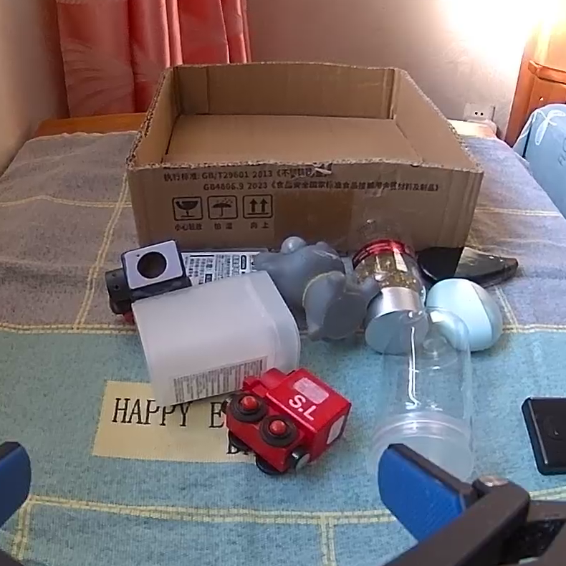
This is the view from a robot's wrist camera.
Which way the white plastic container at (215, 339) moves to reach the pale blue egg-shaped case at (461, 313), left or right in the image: right.
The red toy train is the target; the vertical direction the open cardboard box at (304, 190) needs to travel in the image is down.
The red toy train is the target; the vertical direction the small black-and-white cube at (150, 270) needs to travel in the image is down.
